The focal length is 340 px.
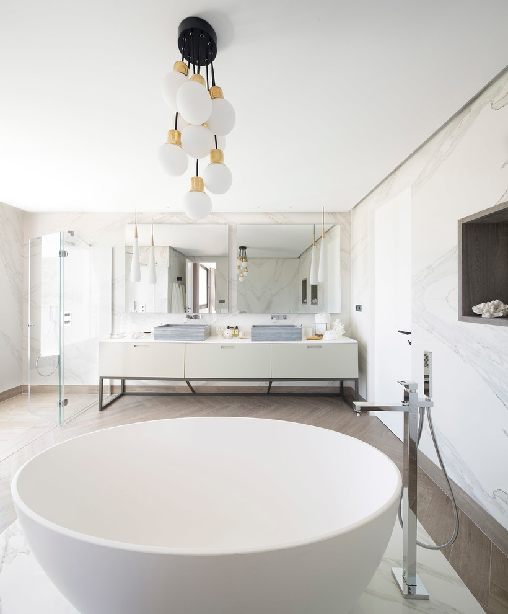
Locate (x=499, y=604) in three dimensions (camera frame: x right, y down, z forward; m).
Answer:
(0.93, 1.12, 1.27)

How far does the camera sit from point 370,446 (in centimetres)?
115

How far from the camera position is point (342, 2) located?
1.24m

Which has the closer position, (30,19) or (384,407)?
(384,407)

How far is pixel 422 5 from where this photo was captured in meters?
1.25

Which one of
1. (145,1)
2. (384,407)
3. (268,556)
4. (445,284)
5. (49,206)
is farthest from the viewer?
(49,206)

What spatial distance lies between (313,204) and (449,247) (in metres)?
2.01

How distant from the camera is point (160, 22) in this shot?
131 centimetres

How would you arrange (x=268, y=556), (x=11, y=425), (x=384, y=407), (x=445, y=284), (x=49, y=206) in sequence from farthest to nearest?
1. (x=49, y=206)
2. (x=11, y=425)
3. (x=445, y=284)
4. (x=384, y=407)
5. (x=268, y=556)

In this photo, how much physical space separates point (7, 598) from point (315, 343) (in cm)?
299

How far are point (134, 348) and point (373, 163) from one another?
287 centimetres

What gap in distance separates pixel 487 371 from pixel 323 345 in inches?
76.2

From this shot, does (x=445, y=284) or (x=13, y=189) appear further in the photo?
(x=13, y=189)

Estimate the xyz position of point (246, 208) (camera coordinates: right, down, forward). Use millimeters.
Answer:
(-83, -1153, 3926)

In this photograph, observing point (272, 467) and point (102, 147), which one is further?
point (102, 147)

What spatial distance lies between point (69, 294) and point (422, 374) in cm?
322

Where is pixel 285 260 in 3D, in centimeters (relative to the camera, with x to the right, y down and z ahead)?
(38, -57, 411)

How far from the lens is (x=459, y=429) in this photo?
1.89 m

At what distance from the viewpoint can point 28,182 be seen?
121 inches

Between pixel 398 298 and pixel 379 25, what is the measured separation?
6.57 feet

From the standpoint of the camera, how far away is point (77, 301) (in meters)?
3.61

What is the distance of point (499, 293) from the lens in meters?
1.56

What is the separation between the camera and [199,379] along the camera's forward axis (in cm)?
355
